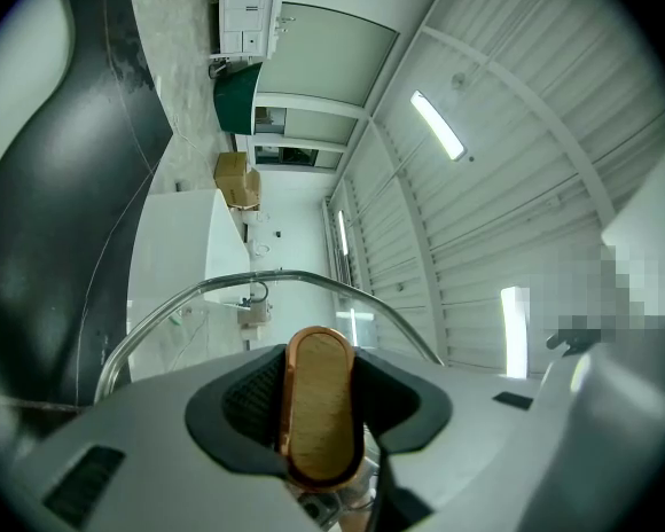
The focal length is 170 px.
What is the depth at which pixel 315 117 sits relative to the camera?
2739 millimetres

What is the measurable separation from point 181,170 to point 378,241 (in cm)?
317.5

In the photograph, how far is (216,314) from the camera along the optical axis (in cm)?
214.4

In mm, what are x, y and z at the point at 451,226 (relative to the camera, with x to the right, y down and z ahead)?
(1400, -455, 1817)

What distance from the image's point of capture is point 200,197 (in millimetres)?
860

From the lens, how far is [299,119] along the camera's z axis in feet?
8.982

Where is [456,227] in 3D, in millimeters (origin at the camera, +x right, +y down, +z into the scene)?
(1426, -428, 1747)

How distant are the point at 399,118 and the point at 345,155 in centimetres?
164.4

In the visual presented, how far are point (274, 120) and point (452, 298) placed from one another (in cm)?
421.1

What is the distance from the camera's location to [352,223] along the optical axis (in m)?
3.831

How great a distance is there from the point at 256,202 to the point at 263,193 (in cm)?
189.8

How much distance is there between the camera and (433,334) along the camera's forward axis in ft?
6.205

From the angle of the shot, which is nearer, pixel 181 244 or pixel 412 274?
pixel 181 244

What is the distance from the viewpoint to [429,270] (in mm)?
2072

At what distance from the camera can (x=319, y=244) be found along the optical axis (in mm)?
4617

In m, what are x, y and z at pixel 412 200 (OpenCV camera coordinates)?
(1.157, -0.941, 2.308)

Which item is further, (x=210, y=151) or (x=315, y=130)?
(x=315, y=130)

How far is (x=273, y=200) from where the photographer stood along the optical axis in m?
4.489

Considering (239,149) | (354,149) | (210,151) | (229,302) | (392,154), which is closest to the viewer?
(229,302)

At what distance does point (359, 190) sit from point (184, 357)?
422.7cm

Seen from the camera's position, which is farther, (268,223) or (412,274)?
(268,223)

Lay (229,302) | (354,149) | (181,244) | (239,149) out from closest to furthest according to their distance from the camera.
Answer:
(181,244)
(229,302)
(239,149)
(354,149)

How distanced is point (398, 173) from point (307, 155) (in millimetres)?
2433
